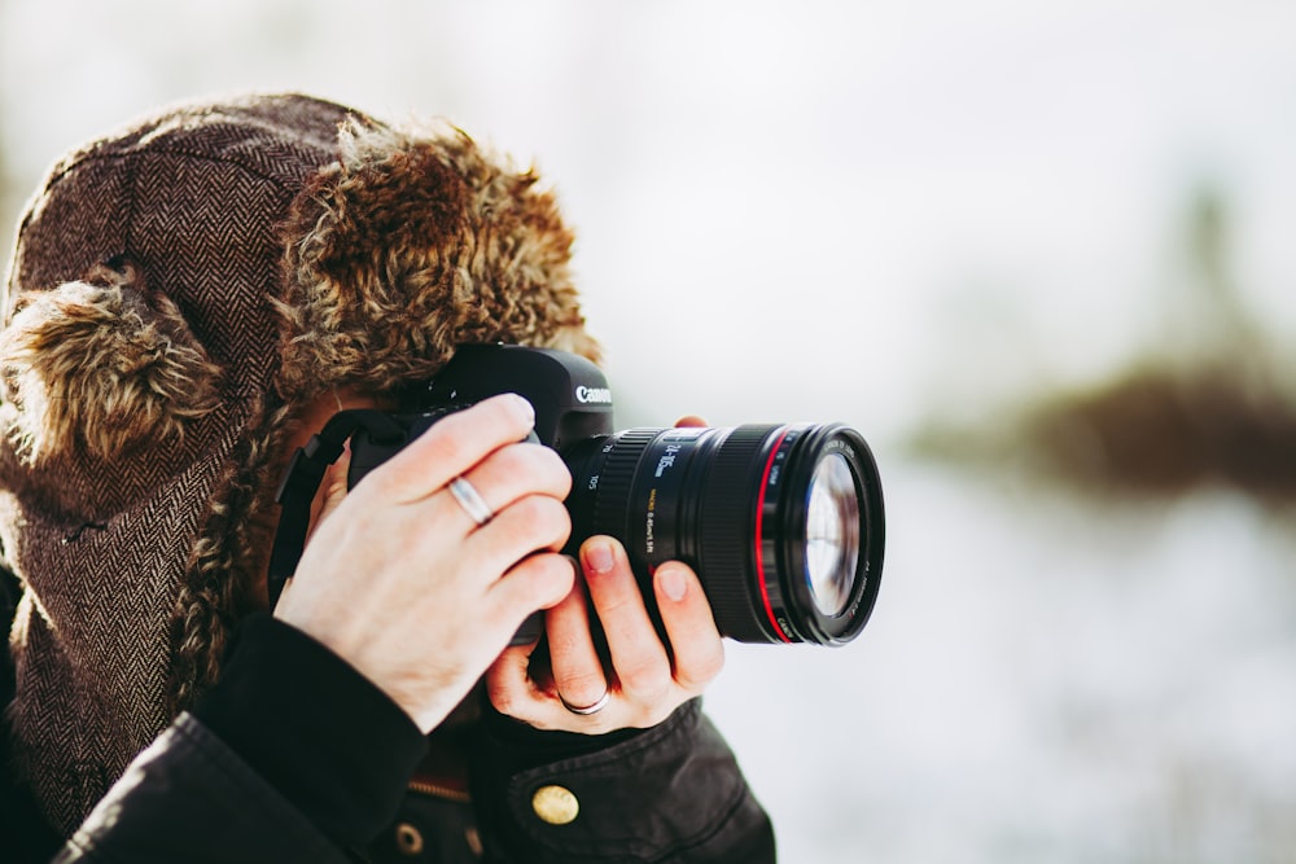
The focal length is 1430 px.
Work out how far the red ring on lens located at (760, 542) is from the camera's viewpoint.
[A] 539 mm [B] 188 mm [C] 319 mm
A
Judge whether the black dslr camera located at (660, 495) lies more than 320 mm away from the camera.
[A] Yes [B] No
A
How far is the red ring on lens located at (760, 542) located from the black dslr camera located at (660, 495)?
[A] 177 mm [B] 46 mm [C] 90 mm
B
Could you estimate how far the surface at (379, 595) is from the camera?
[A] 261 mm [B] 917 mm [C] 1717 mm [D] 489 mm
D
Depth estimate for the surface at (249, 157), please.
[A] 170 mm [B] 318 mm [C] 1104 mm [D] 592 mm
D
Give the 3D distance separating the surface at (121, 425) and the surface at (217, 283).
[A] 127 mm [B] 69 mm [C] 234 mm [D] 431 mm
B
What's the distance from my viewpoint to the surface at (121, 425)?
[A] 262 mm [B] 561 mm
B
